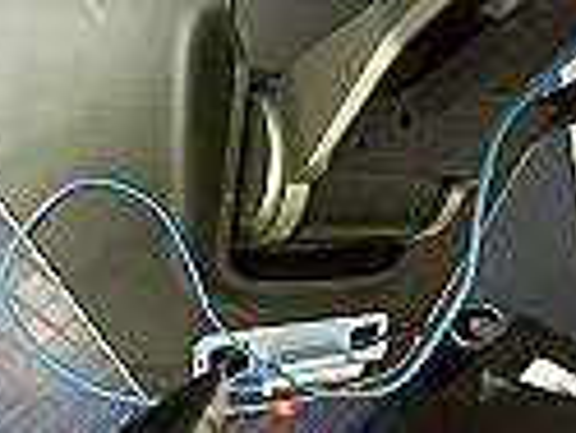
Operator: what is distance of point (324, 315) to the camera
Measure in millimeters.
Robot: I'd say 416 millimeters.
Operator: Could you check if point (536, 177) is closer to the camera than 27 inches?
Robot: No.
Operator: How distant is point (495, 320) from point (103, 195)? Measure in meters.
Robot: approx 0.997 meters
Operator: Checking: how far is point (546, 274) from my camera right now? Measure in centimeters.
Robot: 122.7 centimeters, roughly.
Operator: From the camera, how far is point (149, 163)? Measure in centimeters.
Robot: I'd estimate 31.2 centimeters.
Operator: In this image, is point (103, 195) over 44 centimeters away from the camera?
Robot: No.
